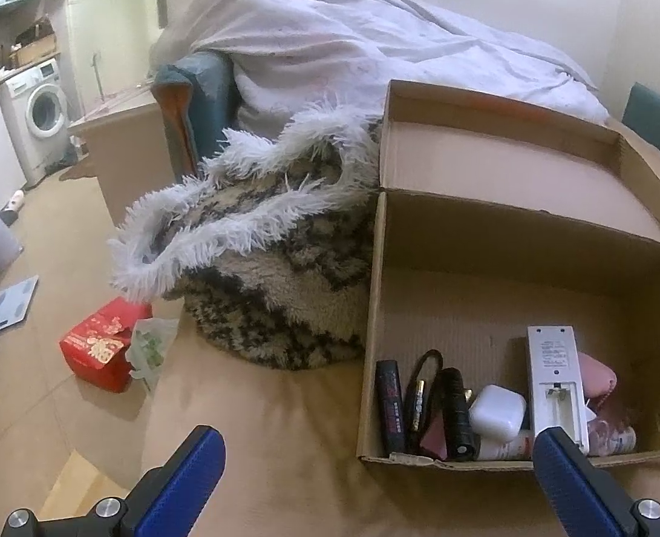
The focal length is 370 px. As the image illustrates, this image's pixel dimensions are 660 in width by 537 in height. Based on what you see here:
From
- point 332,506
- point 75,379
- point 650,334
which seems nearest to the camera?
point 332,506

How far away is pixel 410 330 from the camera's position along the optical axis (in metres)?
0.318

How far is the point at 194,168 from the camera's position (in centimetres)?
51.3

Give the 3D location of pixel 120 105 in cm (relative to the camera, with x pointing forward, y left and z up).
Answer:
(72.8, 50.5, 40.1)

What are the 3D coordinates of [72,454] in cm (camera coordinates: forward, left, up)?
(55.8, 54.7, -34.7)

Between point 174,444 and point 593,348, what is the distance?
15.80 inches

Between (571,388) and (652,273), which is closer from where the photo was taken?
(571,388)

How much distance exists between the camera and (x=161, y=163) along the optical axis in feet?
2.485

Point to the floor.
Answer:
(20, 392)

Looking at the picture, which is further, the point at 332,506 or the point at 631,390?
the point at 631,390

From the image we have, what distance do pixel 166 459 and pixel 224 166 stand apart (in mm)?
299

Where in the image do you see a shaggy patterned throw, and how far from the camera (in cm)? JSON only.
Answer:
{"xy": [262, 271], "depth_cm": 31.1}

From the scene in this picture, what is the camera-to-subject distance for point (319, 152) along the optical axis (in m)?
0.339

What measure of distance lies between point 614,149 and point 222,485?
54.6 cm

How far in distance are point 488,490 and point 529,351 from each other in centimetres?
12.3

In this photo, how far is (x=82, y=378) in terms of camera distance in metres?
0.824

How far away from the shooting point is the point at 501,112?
367mm

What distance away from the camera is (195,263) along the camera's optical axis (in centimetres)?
31.2

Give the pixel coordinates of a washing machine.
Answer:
(45, 105)

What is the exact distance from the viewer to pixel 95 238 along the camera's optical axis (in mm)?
1356
